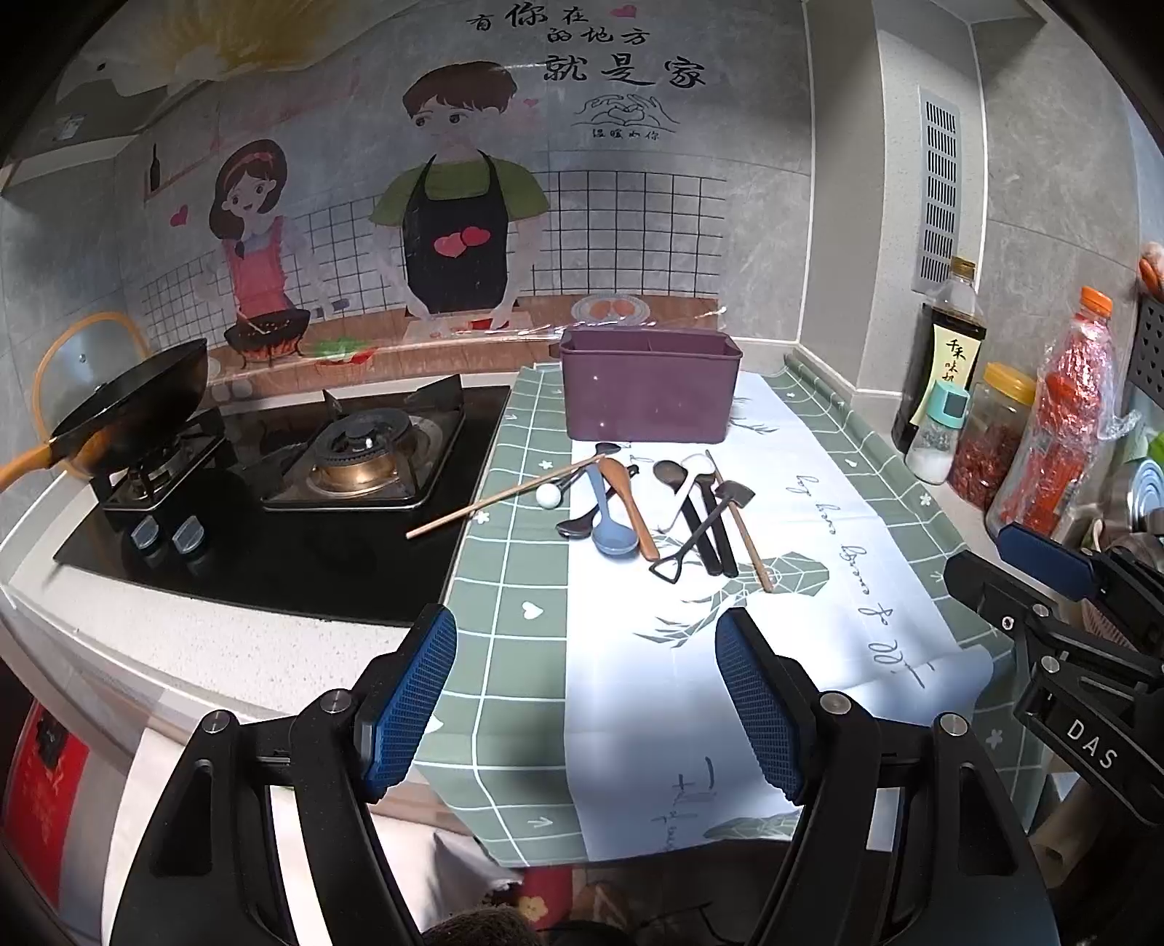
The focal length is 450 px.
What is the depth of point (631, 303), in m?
0.635
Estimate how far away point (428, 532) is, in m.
0.365
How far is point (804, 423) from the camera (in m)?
0.532
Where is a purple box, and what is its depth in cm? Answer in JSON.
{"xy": [650, 397], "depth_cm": 46.1}
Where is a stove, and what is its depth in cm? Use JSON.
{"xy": [364, 466], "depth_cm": 41.8}
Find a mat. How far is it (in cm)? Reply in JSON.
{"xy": [837, 583], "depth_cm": 30.9}
